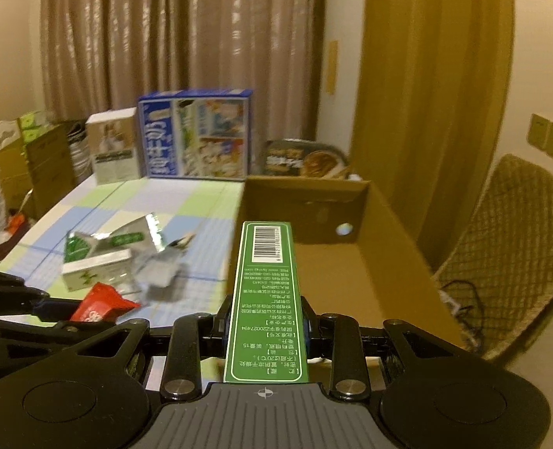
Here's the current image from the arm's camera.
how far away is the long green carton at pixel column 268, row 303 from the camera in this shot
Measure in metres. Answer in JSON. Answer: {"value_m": 0.108}
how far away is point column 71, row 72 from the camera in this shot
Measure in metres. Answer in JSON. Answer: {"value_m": 1.341}
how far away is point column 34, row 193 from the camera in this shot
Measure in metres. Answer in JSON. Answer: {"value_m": 0.962}
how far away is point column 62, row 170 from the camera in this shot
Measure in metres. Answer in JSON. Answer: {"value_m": 1.201}
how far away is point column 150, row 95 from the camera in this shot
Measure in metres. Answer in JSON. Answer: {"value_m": 0.631}
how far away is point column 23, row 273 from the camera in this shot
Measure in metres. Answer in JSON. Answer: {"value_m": 0.395}
